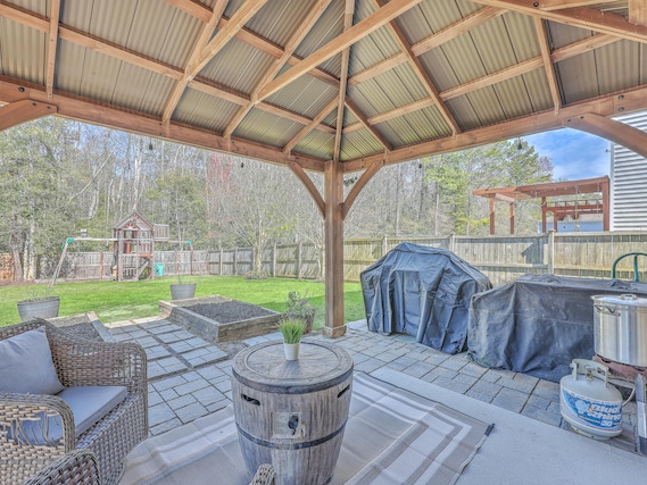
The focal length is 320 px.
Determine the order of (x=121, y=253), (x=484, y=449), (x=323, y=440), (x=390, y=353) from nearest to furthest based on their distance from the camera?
(x=323, y=440)
(x=484, y=449)
(x=390, y=353)
(x=121, y=253)

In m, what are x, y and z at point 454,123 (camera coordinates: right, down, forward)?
(1.50, -1.37, 3.71)

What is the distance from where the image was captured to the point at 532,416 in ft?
8.80

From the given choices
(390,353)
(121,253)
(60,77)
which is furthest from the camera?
(121,253)

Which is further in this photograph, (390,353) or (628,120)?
(628,120)

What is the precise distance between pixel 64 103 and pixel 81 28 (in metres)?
0.68

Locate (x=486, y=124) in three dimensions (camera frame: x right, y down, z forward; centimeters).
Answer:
(183, -134, 366)

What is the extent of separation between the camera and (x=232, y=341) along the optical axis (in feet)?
14.3

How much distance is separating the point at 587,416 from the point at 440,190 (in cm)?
1300

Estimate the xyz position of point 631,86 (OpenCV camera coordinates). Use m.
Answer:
(2.62, -1.33, 2.81)

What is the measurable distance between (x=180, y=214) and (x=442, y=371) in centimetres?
1497

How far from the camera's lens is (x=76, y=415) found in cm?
160

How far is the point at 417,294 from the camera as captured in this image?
184 inches

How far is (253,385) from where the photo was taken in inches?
64.1

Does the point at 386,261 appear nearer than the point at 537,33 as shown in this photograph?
No

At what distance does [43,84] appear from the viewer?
8.64 feet

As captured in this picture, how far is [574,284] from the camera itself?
3418 mm

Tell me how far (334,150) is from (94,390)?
3.89 metres

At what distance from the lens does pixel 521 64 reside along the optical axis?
295 centimetres

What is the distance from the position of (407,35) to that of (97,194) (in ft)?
48.1

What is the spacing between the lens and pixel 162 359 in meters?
3.68

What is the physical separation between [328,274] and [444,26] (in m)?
3.23

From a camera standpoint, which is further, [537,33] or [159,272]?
[159,272]
